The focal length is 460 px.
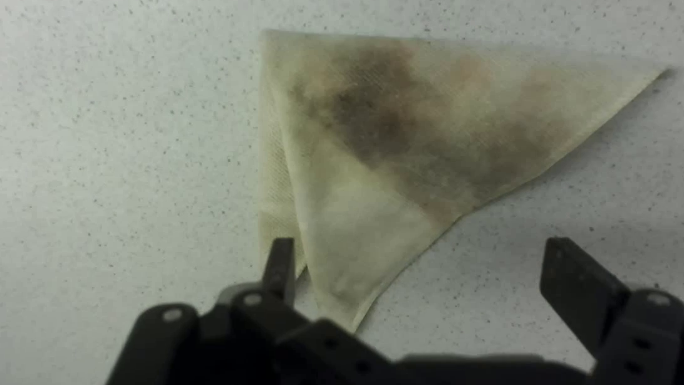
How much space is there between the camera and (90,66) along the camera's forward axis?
28.1 cm

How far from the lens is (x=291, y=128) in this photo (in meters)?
0.258

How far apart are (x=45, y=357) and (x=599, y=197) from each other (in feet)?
1.469

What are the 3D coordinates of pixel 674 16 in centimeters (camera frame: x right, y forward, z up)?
(16.4, 23.3, 8.7)

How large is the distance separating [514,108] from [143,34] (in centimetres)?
21.3

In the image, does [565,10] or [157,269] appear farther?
[157,269]

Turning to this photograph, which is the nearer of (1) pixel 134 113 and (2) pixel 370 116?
(2) pixel 370 116

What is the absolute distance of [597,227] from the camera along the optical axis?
0.923 ft

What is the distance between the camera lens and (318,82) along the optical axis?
0.249m

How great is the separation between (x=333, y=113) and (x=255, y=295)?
156 millimetres

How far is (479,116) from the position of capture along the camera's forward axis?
0.236 m

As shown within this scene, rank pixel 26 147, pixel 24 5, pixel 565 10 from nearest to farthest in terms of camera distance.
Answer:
1. pixel 565 10
2. pixel 24 5
3. pixel 26 147

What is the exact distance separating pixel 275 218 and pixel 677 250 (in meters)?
0.244

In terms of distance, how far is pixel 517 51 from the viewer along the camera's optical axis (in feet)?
0.779

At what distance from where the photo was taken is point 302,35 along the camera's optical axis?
25.1 centimetres

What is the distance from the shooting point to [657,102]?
0.819 ft

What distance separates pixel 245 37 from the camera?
0.262 metres

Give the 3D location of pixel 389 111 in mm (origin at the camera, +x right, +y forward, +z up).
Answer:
(25, 247, 43)

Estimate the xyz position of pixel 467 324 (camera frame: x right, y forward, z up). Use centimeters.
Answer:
(8.7, 32.1, -9.1)

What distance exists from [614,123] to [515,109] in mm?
67

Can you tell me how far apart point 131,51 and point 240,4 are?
7.5 centimetres

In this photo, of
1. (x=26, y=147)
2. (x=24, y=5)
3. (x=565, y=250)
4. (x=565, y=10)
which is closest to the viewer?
(x=565, y=250)
